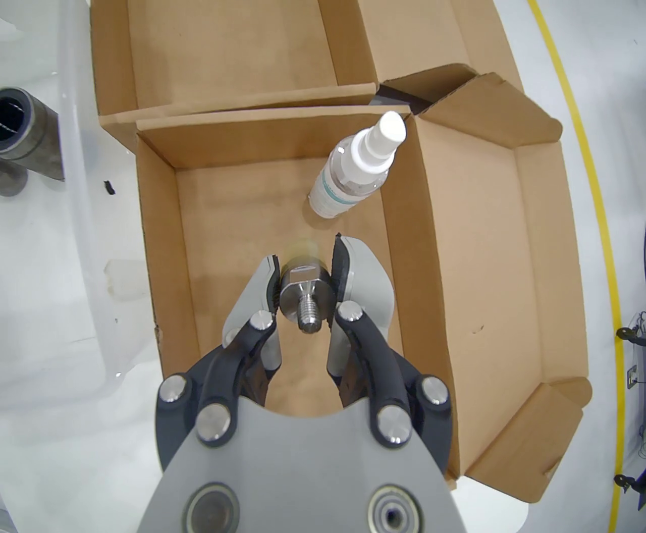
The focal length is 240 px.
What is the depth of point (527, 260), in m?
0.290
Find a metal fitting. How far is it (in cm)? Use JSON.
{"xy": [308, 302], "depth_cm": 10.3}
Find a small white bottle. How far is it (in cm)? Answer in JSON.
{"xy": [357, 165], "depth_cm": 13.3}
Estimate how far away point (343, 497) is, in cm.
4.5
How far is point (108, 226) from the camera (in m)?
0.218
